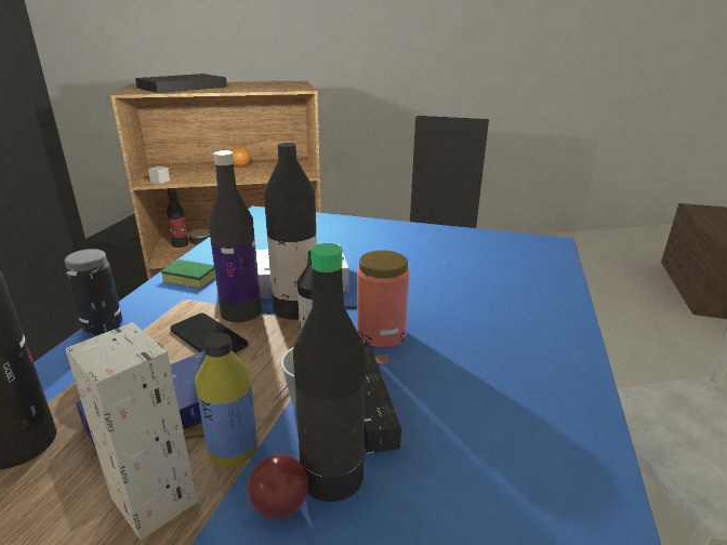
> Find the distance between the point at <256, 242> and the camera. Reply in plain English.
Approximately 125.0 cm.
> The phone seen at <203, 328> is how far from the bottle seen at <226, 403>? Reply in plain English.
Somewhere around 33.4 cm.
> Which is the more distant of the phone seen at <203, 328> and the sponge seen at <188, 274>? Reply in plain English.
The sponge, it's more distant.
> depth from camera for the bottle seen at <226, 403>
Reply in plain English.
About 58.1 cm from the camera.
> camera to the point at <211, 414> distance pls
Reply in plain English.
Its depth is about 58.8 cm.
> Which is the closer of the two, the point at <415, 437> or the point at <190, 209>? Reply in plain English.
Pretty sure it's the point at <415, 437>.
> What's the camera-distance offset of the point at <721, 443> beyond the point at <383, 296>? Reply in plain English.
42.6 cm farther.
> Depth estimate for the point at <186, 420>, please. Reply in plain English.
I'd estimate 67.2 cm.
